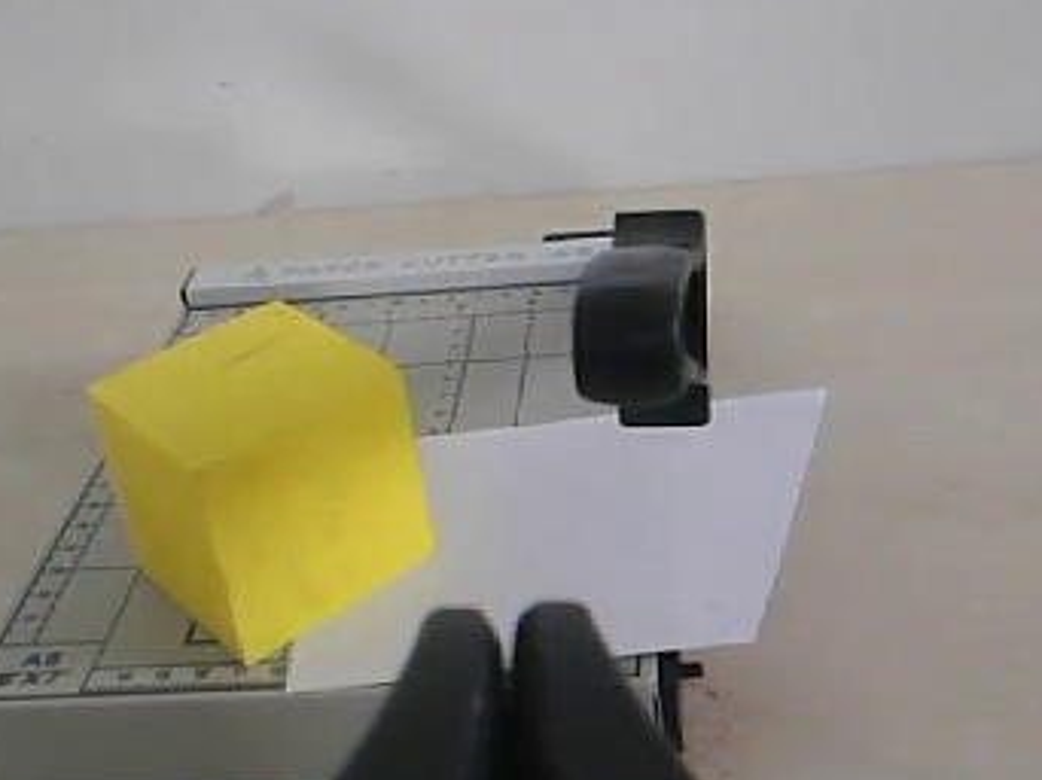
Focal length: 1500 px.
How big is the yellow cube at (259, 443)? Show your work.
Real size ≈ 8.3 cm
Edges: (208, 330), (335, 610)
Size in the image = √((335 - 208)² + (610 - 330)²) = 307 px
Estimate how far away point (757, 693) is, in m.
0.41
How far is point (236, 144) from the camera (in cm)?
71.2
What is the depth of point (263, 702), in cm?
37.2
